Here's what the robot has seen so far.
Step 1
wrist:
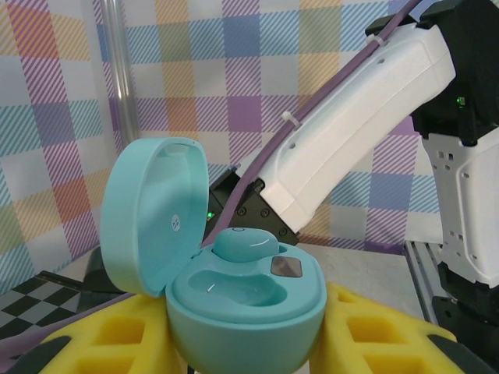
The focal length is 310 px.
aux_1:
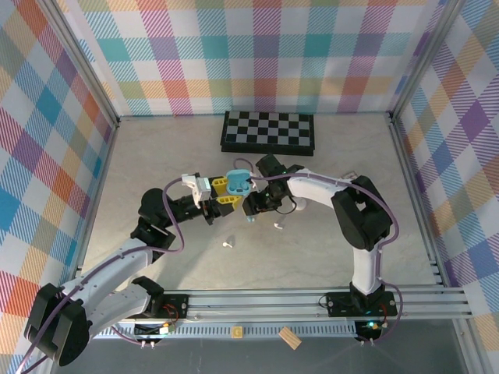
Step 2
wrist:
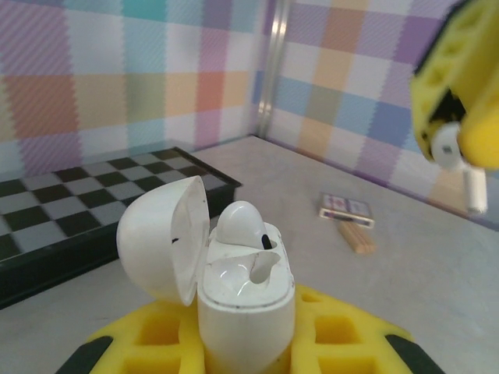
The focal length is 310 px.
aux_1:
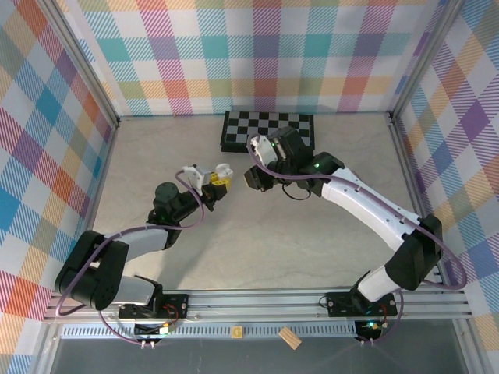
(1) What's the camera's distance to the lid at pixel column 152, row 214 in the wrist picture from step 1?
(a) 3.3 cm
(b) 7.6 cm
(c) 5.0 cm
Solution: (b)
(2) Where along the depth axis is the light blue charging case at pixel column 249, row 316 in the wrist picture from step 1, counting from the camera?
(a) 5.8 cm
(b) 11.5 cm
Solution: (a)
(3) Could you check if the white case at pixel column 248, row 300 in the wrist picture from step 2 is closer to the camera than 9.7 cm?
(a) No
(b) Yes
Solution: (b)
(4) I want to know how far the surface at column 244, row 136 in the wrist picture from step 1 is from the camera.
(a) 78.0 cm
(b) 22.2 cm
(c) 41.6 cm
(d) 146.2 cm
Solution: (a)
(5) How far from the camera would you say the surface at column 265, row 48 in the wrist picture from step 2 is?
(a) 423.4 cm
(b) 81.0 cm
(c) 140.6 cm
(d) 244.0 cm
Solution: (b)
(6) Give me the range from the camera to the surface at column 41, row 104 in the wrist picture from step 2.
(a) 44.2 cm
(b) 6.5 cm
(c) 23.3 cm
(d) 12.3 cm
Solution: (a)
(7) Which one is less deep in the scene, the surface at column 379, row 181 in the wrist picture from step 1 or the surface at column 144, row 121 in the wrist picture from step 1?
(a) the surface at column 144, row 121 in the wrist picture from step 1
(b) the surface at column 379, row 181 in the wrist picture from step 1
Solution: (b)
